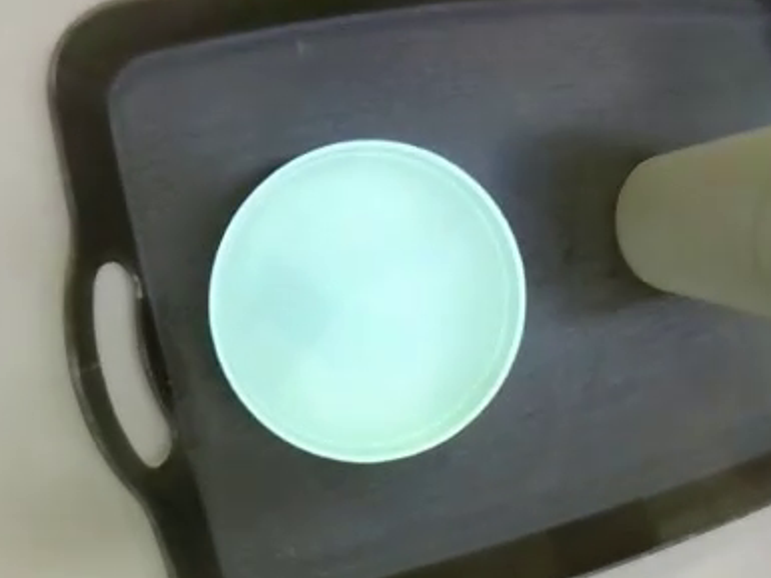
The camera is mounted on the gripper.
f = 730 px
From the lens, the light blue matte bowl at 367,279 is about 28.9 centimeters away.
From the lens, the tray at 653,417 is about 36.7 centimeters away.
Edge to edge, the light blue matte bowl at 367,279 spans 12.7 centimeters.
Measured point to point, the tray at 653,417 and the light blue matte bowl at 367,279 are 18.5 centimeters apart.
